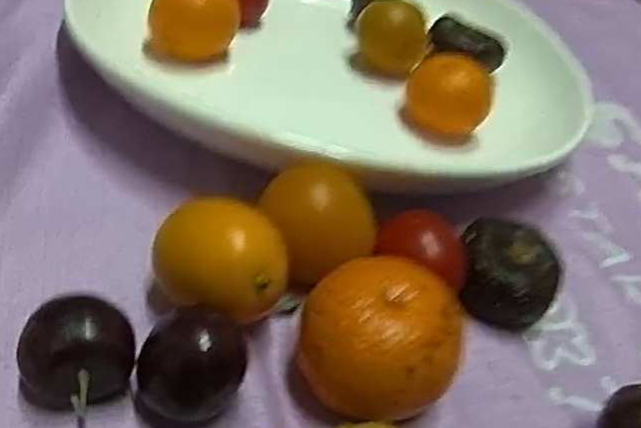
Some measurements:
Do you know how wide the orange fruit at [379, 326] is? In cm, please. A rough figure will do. Maybe 4 cm.
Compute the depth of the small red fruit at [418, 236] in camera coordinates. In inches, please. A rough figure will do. Its depth is about 7 in.
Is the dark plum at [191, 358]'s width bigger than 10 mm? Yep
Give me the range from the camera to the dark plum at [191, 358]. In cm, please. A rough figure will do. It's 14 cm away.
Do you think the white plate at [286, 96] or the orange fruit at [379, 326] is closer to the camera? That would be the orange fruit.
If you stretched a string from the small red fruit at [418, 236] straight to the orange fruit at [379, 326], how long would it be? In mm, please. It's about 48 mm.
